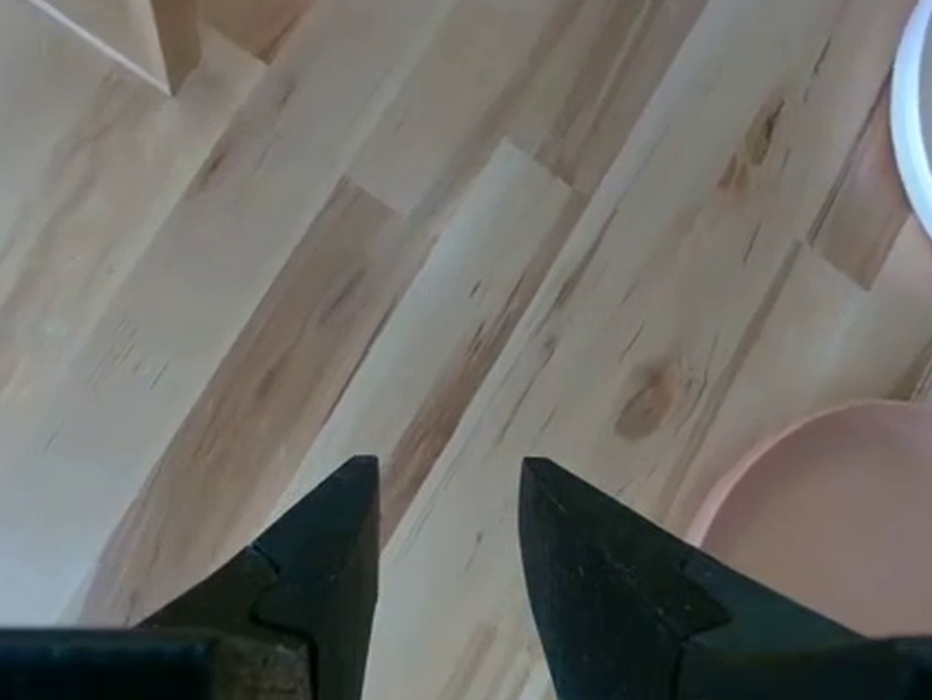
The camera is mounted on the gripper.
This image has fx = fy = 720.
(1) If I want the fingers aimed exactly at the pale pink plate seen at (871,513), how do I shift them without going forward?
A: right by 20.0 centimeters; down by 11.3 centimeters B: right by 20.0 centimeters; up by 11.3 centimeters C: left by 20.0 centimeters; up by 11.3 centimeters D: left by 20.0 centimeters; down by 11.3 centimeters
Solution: A
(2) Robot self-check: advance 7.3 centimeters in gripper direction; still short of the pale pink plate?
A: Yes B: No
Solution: A
